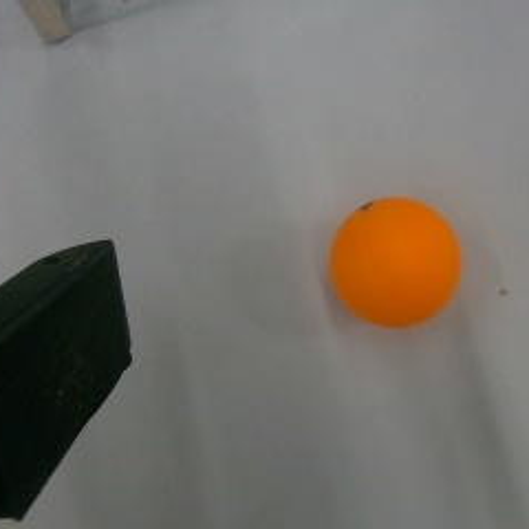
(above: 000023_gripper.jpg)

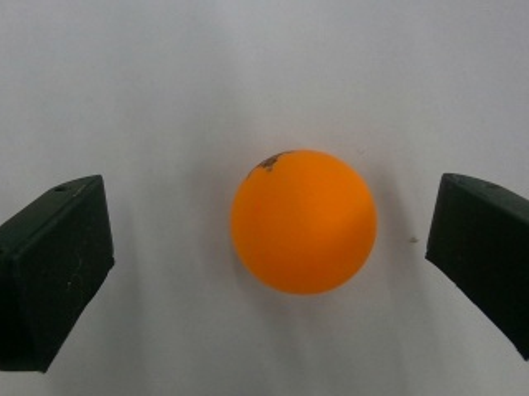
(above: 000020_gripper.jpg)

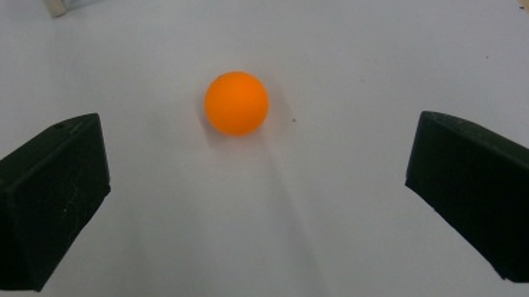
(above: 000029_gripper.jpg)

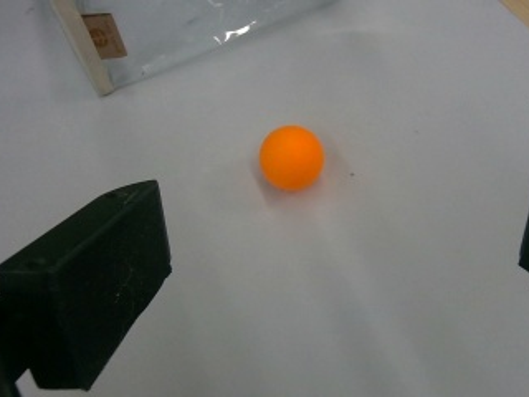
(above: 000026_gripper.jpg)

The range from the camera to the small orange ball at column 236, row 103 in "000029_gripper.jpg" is 7.0 in.
